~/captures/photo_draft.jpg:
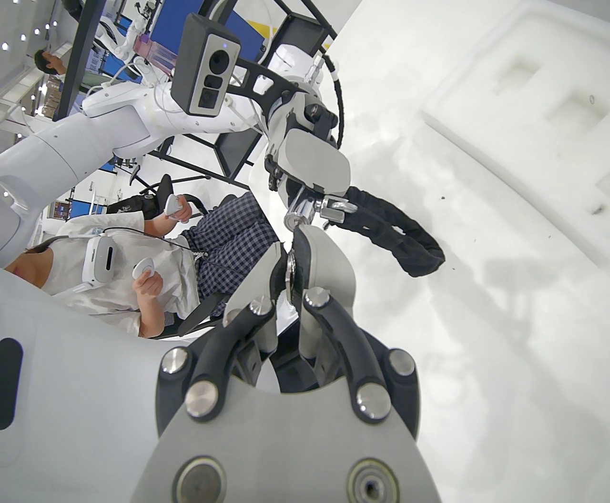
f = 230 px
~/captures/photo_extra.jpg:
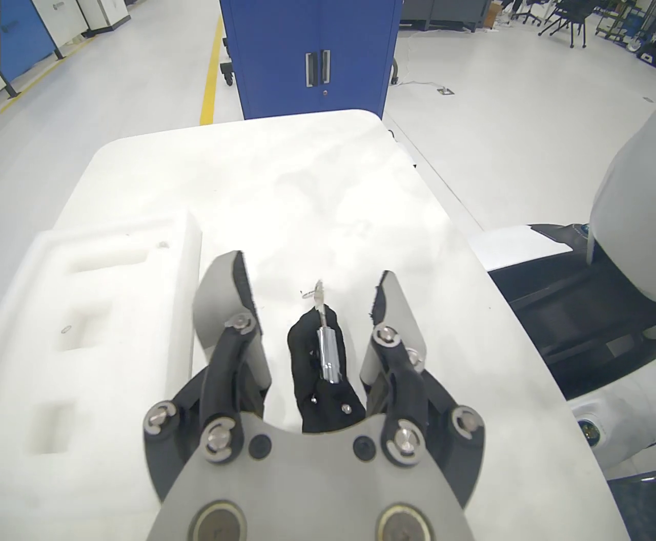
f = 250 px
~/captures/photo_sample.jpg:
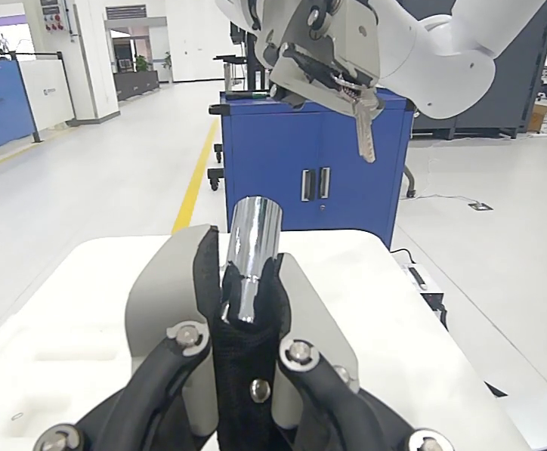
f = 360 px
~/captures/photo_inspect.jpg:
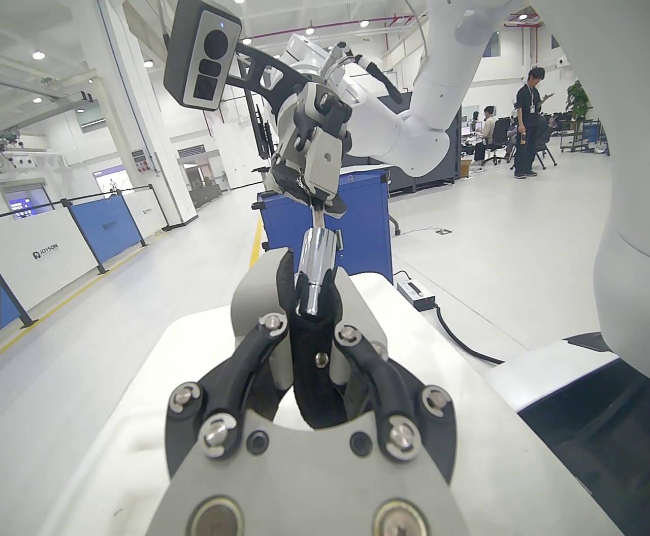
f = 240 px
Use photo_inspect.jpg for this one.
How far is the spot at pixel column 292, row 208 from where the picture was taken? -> 1132 mm
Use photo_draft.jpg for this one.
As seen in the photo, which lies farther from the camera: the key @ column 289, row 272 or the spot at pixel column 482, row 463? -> The spot at pixel column 482, row 463
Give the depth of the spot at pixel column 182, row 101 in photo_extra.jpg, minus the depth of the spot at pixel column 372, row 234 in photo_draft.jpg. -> 1799 mm
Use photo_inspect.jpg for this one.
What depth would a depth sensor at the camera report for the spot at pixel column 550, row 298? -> 1329 mm
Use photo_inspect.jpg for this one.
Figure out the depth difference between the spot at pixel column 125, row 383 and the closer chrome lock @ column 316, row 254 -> 1228 mm
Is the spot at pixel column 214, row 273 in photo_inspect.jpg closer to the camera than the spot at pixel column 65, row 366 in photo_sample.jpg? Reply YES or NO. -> NO
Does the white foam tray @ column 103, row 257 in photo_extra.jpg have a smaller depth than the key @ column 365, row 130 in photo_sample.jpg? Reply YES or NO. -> NO
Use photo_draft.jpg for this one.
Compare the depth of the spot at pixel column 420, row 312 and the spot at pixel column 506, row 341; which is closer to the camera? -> The spot at pixel column 506, row 341
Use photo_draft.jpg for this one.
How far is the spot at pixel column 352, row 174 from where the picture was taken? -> 453 mm
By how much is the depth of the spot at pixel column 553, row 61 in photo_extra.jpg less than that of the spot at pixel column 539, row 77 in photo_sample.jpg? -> 1625 mm
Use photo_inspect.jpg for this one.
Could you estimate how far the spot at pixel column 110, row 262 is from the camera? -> 4079 mm
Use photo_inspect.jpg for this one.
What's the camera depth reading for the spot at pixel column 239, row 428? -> 60 mm
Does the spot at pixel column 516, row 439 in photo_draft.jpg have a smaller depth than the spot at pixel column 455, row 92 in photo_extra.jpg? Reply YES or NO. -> YES
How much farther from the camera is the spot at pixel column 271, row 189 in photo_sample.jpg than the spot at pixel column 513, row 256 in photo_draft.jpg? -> 1002 mm
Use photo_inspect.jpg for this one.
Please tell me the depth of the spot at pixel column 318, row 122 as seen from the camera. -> 168 mm
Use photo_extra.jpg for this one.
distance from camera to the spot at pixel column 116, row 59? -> 2812 mm
